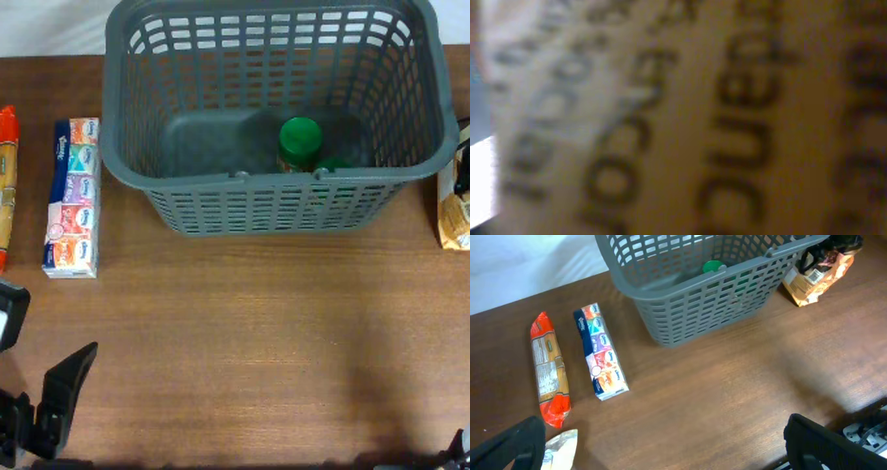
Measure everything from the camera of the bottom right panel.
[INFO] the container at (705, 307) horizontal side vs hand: right
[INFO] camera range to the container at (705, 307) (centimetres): 44
